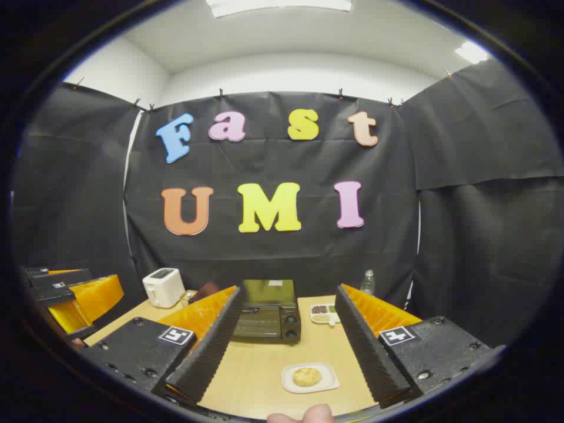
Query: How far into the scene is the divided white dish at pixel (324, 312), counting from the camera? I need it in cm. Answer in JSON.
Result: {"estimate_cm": 68.0}
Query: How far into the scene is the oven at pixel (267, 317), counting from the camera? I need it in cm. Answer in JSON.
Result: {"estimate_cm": 47.4}
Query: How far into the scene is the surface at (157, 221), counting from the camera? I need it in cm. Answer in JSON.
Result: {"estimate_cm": 91.6}
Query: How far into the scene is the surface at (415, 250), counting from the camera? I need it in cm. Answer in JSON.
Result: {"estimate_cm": 93.7}
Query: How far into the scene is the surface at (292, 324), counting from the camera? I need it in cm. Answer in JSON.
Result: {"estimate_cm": 46.7}
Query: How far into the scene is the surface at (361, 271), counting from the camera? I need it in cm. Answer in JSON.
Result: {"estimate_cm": 99.0}
